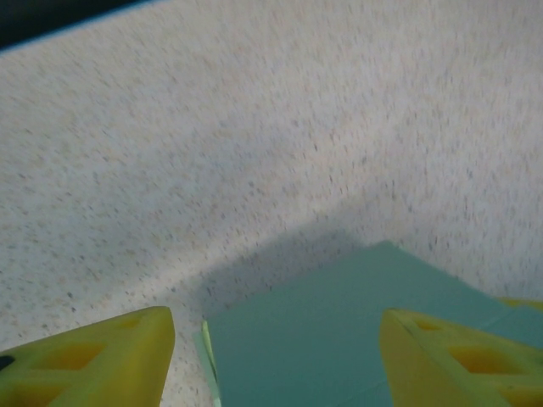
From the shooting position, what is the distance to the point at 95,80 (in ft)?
1.082

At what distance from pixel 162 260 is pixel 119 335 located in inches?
8.07

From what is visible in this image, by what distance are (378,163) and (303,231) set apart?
3.96 inches

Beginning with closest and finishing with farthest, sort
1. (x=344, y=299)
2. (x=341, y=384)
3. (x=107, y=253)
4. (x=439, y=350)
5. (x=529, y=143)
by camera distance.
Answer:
1. (x=439, y=350)
2. (x=341, y=384)
3. (x=344, y=299)
4. (x=107, y=253)
5. (x=529, y=143)

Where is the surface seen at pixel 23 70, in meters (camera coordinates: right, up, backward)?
(-0.250, 0.133, -0.330)

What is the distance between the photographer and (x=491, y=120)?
33.6 cm

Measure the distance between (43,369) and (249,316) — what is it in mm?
161

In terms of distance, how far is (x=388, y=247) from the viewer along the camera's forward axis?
25.2 cm

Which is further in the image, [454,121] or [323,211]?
[454,121]

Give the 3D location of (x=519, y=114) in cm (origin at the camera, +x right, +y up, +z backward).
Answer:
(25.9, 9.2, -34.0)

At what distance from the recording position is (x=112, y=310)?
254mm

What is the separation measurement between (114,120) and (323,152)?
0.663 ft

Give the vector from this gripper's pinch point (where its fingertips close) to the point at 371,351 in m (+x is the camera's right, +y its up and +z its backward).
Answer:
(0.048, -0.039, -0.068)

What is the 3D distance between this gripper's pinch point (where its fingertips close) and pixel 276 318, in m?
0.118

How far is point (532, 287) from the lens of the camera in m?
0.276

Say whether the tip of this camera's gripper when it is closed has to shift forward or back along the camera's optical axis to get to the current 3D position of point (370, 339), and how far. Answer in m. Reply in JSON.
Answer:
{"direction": "forward", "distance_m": 0.075}

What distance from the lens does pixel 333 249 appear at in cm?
28.0

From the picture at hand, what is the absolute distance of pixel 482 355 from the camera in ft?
0.227

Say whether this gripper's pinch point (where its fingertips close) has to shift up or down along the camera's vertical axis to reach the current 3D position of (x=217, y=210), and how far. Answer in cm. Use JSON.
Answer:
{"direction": "up", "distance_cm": 2.8}

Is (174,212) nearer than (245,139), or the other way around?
(174,212)

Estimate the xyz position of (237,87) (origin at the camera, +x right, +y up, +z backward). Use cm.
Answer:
(-3.5, 11.7, -33.5)

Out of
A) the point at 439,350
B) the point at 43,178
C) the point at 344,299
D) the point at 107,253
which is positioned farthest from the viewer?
the point at 43,178

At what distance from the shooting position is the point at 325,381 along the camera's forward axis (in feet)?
0.497

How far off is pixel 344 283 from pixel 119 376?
176 mm

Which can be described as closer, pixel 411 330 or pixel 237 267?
pixel 411 330

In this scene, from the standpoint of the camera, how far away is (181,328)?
0.826 feet

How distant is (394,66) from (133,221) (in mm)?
309
